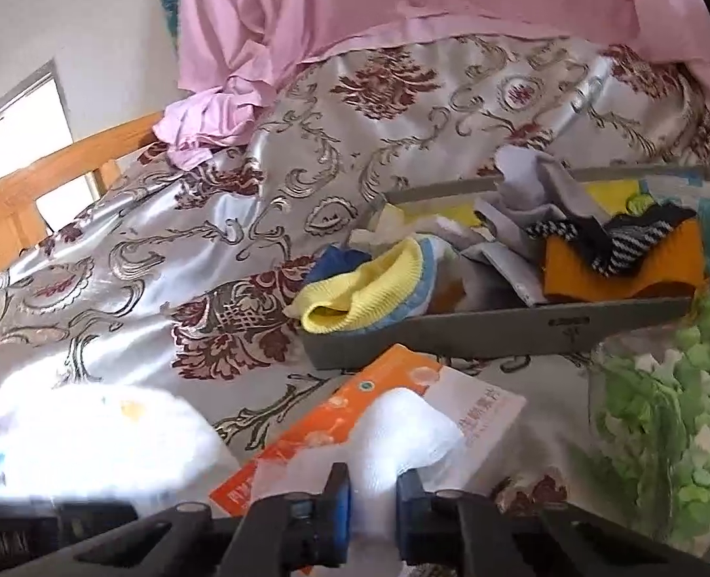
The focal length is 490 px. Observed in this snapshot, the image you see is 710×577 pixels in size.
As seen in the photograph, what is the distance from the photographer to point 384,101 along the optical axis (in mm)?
647

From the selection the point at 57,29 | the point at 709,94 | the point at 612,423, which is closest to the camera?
the point at 612,423

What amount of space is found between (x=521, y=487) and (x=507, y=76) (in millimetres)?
560

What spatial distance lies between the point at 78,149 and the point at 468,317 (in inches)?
26.65

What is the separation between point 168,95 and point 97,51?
332 millimetres

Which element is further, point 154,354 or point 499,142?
point 499,142

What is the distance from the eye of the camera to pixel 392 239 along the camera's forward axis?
32.0 cm

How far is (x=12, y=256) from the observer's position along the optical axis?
1.761ft

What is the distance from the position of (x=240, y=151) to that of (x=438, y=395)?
0.578 meters

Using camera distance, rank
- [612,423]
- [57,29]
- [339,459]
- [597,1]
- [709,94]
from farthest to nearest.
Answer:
[57,29] > [597,1] > [709,94] > [612,423] > [339,459]

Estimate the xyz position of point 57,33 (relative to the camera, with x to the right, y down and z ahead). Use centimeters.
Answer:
(-96.1, -87.3, 121.1)

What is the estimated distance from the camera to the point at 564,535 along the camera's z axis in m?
0.069

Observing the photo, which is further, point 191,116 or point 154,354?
point 191,116

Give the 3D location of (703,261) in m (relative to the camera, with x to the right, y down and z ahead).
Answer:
(0.188, -0.022, 0.215)

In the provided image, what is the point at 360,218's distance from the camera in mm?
514

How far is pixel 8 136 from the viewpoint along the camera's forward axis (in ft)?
4.794

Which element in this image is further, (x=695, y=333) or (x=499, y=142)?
(x=499, y=142)

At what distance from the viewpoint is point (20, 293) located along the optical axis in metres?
0.370

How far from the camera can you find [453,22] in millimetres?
700

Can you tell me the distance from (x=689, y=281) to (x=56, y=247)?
22.05 inches

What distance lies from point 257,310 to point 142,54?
120.5cm

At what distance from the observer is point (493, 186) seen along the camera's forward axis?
1.561ft

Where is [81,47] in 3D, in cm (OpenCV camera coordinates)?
(-85.4, -79.3, 122.2)
